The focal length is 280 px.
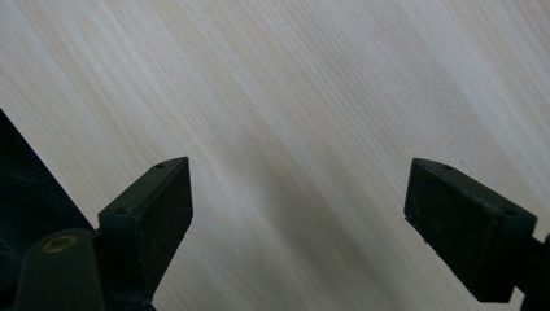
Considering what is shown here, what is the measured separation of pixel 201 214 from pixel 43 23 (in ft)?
0.41

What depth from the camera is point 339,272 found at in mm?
147

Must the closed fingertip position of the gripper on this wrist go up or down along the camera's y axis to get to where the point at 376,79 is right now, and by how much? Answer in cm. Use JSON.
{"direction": "up", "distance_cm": 4.5}

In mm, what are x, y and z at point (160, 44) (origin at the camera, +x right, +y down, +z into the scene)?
(-57, -56, 140)

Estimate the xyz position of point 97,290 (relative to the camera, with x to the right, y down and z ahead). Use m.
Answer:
(-0.031, 0.024, 0.050)

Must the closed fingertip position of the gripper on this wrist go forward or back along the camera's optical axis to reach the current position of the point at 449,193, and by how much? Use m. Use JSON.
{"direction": "back", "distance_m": 0.035}

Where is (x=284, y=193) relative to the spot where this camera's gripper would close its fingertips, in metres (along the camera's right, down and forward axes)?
(-0.003, 0.011, 0.031)

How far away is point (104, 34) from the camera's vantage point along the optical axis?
0.14 meters

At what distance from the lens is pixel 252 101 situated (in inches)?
5.50

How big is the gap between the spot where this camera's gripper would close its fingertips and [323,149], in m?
0.03

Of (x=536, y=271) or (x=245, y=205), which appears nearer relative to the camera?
(x=536, y=271)

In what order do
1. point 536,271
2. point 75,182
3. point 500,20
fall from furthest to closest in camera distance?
1. point 75,182
2. point 500,20
3. point 536,271

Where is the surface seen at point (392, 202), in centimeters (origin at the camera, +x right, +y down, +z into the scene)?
(5.9, 2.3, 14.1)

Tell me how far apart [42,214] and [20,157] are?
3.3 cm

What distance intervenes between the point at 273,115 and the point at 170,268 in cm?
9.9

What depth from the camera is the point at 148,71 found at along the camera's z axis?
5.57 inches

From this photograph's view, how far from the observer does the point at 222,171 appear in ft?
0.47

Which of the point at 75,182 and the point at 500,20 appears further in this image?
the point at 75,182

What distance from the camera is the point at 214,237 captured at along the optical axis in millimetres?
149

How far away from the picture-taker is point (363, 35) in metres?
0.13

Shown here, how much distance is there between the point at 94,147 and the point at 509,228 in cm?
17.2

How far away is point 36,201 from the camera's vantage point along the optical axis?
15.6cm

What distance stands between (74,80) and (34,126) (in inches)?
1.33

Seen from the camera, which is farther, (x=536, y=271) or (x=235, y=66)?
(x=235, y=66)

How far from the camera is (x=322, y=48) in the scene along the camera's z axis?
0.14 meters

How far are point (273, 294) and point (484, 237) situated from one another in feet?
0.37

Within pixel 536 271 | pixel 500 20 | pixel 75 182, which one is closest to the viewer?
pixel 536 271
